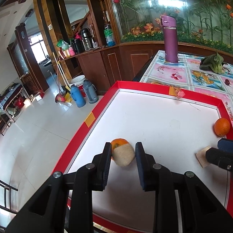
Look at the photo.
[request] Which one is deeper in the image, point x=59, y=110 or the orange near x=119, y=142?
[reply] point x=59, y=110
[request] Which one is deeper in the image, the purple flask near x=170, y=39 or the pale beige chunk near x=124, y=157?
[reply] purple flask
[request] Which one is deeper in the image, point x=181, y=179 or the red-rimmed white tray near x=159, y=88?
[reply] red-rimmed white tray near x=159, y=88
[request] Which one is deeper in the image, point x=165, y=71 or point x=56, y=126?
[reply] point x=56, y=126
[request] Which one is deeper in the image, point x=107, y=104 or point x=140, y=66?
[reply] point x=140, y=66
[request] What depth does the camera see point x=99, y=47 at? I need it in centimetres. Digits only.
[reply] 126.4
